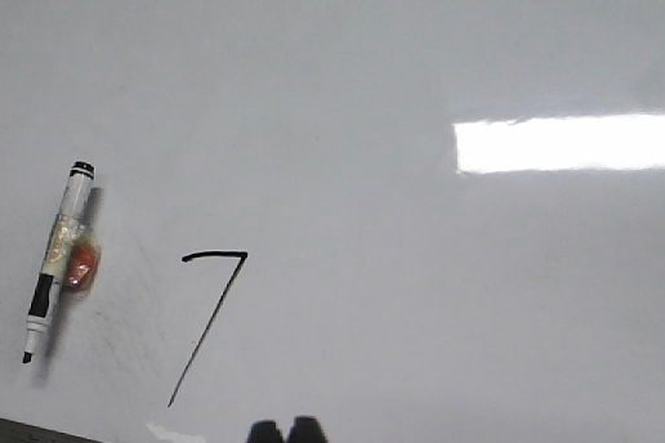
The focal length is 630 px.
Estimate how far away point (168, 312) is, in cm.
39.3
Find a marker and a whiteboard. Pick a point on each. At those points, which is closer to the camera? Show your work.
Marker: pixel (66, 231), depth: about 41.3 cm
Whiteboard: pixel (481, 331), depth: about 31.5 cm
Compare the depths: 31.5 < 41.3
Answer: whiteboard
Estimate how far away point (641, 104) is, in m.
0.32
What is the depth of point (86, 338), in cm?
41.3
